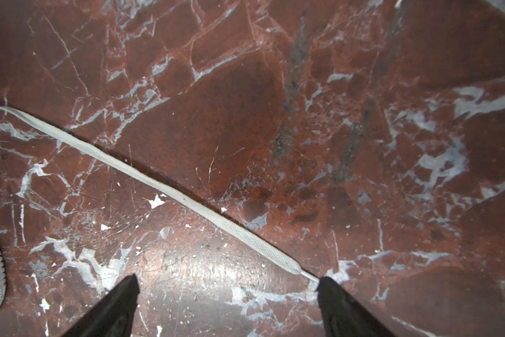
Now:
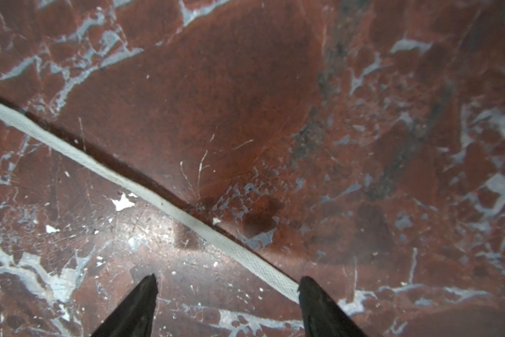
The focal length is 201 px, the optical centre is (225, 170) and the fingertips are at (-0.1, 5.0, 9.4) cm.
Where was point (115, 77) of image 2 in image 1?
[152, 116]
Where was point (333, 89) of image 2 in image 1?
[294, 108]
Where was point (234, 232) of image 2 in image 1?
[237, 217]
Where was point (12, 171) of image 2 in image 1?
[81, 186]
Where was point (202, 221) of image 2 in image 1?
[213, 211]
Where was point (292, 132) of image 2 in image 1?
[270, 140]
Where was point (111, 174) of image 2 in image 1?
[149, 180]
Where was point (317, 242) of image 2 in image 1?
[301, 220]
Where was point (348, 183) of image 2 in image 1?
[316, 172]
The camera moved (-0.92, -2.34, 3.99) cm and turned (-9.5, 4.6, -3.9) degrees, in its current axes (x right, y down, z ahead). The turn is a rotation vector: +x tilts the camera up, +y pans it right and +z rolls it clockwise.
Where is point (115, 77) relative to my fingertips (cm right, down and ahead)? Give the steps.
In image 1: (152, 116)
Lens distortion: small
With the camera's turn undone = (152, 116) rotated by (9.5, -4.6, 3.9) degrees = (133, 70)
Parallax in x = 133 − 115 = 18 px
Pixels from centre = 133 − 225 = -92 px
Depth = (focal length × move right − pixels from centre × move ahead) / parallax = (201 × (-0.92) − (-92) × 3.99) / 18 = (-184.92 − (-367.08)) / 18 = 182.16 / 18 = 10.1 cm
Right of the camera ≈ -5.5 cm
Down from the camera ≈ -4.4 cm
From the fingertips = (right, down, depth) − fingertips = (-5.5, -4.4, 10.1) − (-0.1, 5.0, 9.4) = (-5.4, -9.4, 0.7) cm
Would closing now pinch that exact spot? no
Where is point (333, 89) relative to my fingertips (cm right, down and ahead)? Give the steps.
In image 1: (294, 108)
Lens distortion: small
With the camera's turn undone = (294, 108) rotated by (9.5, -4.6, 3.9) degrees = (286, 76)
Parallax in x = 286 − 333 = -47 px
Pixels from centre = 286 − 225 = 61 px
Depth = (focal length × move right − pixels from centre × move ahead) / parallax = (201 × (-0.92) − 61 × 3.99) / (-47) = (-184.92 − 243.39) / (-47) = -428.31 / (-47) = 9.1 cm
Right of the camera ≈ 4.9 cm
Down from the camera ≈ -3.4 cm
From the fingertips = (right, down, depth) − fingertips = (4.9, -3.4, 9.1) − (-0.1, 5.0, 9.4) = (5.0, -8.4, -0.3) cm
Would closing now pinch that exact spot? no
